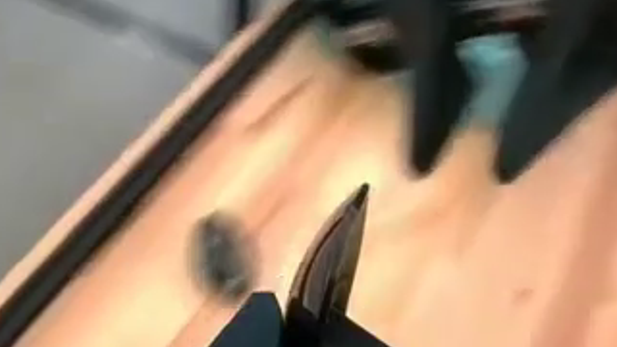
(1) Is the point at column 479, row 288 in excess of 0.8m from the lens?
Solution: No
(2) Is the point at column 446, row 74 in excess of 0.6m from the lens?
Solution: No
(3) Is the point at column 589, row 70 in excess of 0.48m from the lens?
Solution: No
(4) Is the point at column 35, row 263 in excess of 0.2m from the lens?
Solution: Yes
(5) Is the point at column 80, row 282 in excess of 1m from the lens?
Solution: No
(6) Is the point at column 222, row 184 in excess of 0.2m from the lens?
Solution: Yes
